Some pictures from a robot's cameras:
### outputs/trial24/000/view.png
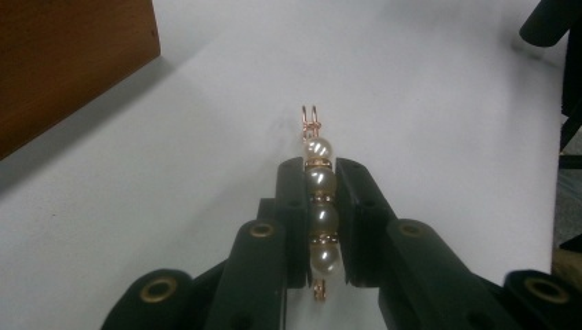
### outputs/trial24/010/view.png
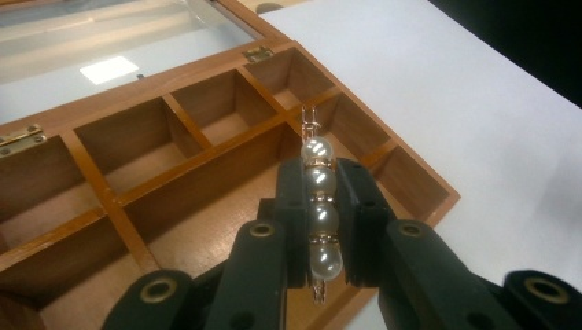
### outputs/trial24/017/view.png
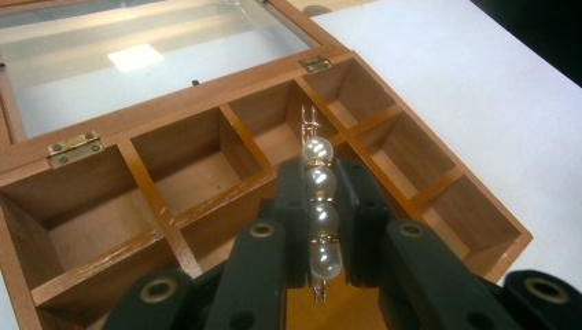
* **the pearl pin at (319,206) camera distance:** 3.6 inches
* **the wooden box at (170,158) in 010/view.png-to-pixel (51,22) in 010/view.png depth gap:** 1.6 inches
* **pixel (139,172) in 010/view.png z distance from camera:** 9.0 inches
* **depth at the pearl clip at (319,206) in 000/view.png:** 3.6 inches
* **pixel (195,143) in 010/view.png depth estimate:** 7.9 inches
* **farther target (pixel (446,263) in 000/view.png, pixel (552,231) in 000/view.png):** pixel (552,231) in 000/view.png
